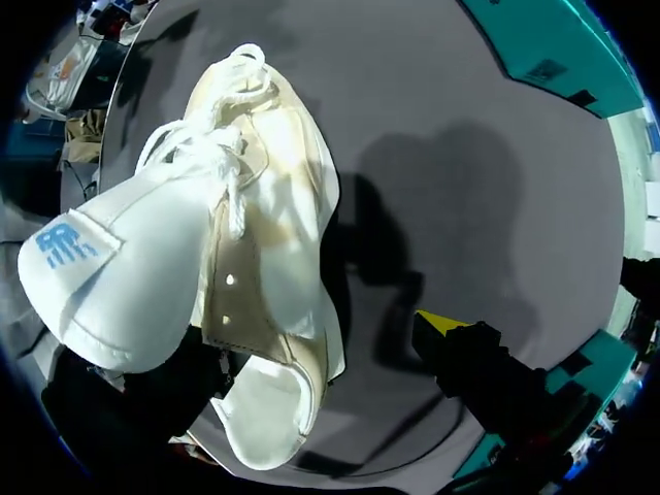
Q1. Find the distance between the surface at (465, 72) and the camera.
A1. Close to 13.7 centimetres.

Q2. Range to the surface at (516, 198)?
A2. Close to 14.6 centimetres.

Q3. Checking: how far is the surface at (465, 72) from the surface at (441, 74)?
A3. I'd say 3.0 centimetres.

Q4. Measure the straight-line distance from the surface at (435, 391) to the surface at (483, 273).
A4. About 13.8 centimetres apart.

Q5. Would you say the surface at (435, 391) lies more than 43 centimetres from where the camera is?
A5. no

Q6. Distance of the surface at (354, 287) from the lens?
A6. 17.1 centimetres from the camera.

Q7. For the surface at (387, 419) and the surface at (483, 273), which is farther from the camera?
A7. I'd go with the surface at (387, 419).

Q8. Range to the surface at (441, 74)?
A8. It's roughly 14.1 centimetres from the lens.

